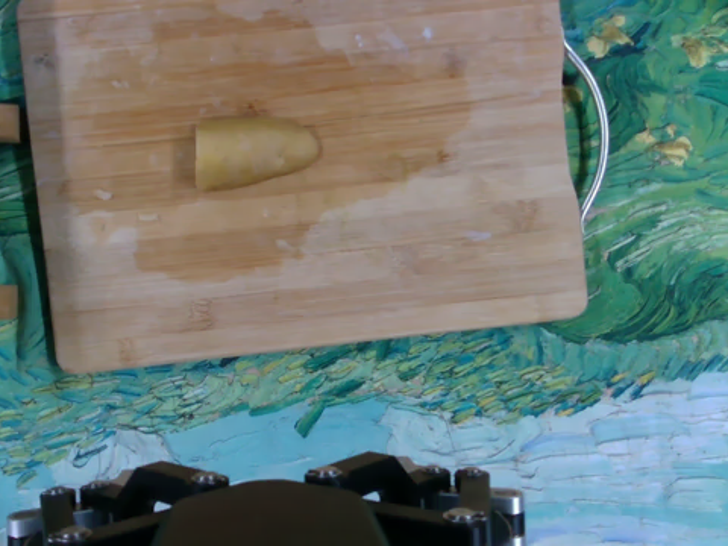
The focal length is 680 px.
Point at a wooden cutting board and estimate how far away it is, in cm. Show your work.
Pixel: (413, 240)
Endpoints: (38, 188), (563, 134)
Apparent size = √((563 - 38)² + (188 - 134)²) = 528 px
Actual size ≈ 32.8 cm
Distance = focal length · actual size / apparent size = 680 · 32.8 / 528 = 42.2 cm
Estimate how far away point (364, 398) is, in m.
0.45
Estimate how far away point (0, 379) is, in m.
0.44
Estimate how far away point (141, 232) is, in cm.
42.6
